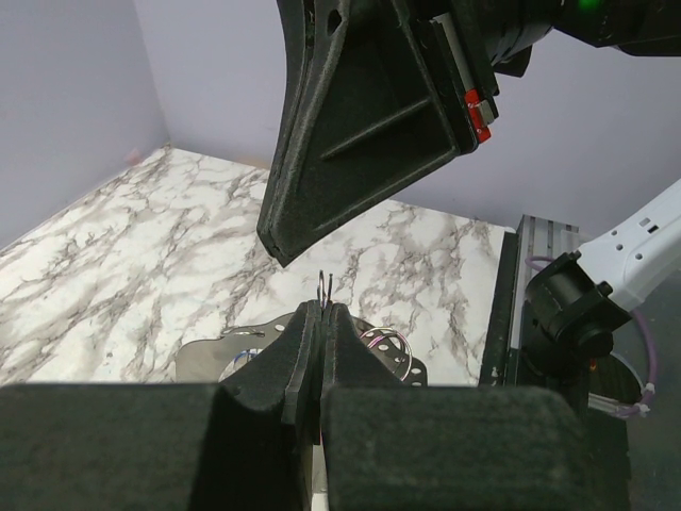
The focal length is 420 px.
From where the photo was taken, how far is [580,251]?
42.0cm

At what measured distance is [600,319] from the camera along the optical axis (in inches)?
15.55

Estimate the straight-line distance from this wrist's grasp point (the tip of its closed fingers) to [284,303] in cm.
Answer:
42.4

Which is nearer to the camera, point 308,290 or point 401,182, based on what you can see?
point 401,182

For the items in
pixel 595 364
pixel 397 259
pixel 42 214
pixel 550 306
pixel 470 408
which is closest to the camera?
pixel 470 408

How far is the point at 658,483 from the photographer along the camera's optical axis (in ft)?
1.33

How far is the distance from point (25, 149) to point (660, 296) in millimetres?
973

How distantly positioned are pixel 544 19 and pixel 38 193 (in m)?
0.76

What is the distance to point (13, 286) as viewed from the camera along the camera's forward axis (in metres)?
0.57

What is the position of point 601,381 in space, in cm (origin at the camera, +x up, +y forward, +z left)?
(-14.4, 49.2, -30.7)

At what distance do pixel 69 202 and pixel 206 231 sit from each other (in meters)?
0.27

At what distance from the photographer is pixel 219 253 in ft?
2.08

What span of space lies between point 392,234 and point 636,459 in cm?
42.2

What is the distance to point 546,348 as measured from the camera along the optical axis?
0.46 metres

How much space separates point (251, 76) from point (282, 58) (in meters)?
0.07

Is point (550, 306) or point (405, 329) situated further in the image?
point (405, 329)

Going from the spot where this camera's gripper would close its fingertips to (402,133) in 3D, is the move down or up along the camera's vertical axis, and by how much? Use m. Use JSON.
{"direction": "up", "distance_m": 0.070}

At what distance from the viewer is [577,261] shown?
41.8cm

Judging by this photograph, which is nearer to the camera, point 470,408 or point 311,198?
point 470,408

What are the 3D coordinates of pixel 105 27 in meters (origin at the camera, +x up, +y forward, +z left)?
(0.394, 0.696, 0.402)

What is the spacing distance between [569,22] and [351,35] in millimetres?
138

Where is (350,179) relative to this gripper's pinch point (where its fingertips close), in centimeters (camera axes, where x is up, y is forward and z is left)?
(4.9, 0.7, -0.9)

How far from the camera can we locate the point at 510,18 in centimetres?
18.3

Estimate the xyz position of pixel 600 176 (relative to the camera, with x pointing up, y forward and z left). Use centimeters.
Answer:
(13.2, 64.3, -40.0)

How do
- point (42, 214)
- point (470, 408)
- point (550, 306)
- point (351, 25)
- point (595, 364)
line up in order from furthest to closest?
point (42, 214) > point (595, 364) > point (550, 306) > point (351, 25) > point (470, 408)

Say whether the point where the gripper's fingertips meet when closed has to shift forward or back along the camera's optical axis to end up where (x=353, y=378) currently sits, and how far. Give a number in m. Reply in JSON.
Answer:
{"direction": "back", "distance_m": 0.066}

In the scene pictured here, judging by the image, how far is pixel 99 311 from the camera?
543mm
